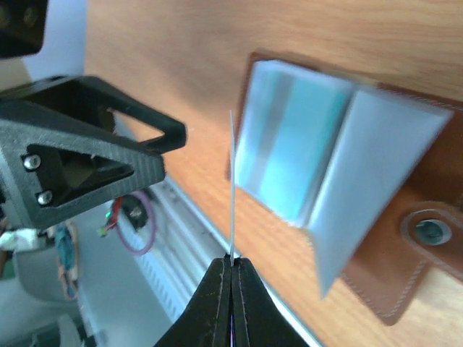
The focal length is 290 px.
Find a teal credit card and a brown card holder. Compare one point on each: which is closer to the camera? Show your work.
Teal credit card: pixel (294, 106), depth ~ 17.3 cm
Brown card holder: pixel (385, 272), depth ~ 13.1 cm
Compare the depths: 13.1 < 17.3
Answer: brown card holder
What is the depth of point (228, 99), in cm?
23.7
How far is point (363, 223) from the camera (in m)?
0.119
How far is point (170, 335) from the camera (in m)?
0.053
